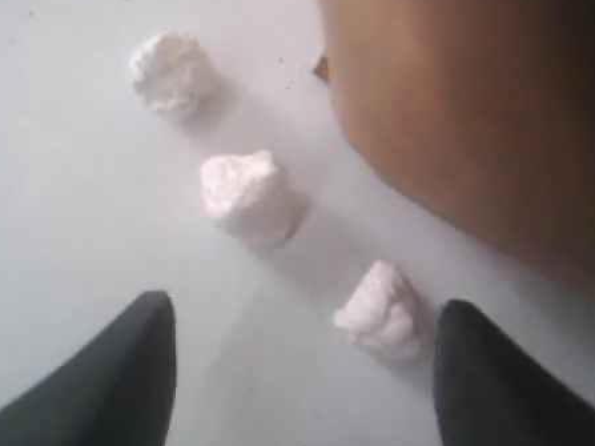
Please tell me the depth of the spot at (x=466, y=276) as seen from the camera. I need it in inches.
5.9
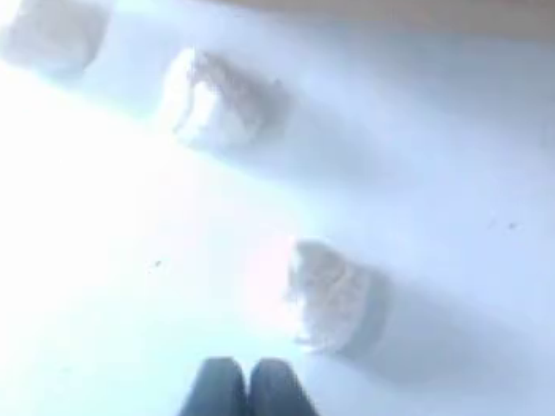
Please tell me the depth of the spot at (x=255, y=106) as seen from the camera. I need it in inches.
5.9
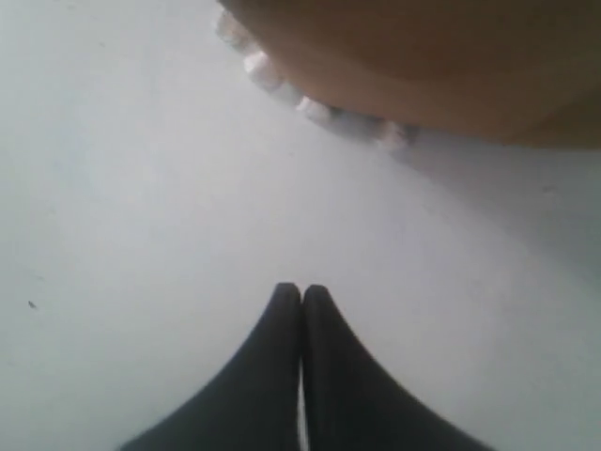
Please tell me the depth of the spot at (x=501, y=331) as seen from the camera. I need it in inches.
9.6
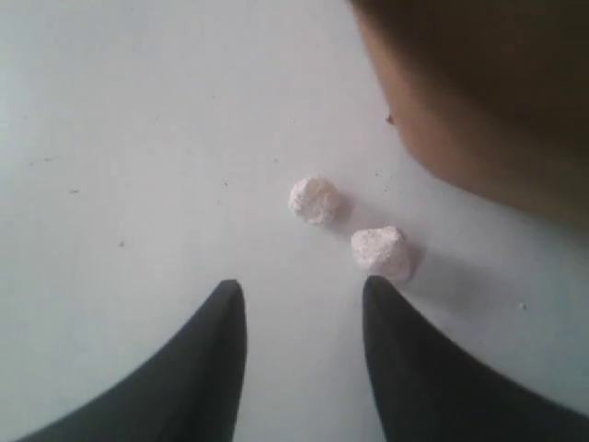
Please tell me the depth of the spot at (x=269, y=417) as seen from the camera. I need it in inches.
6.1
